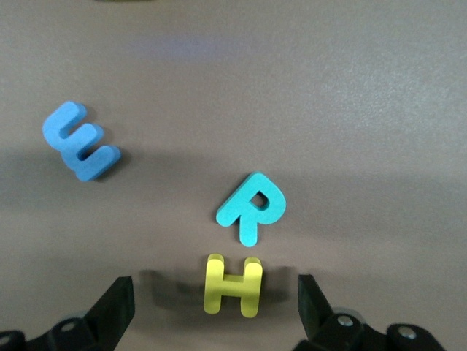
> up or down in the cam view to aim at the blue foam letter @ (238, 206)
up
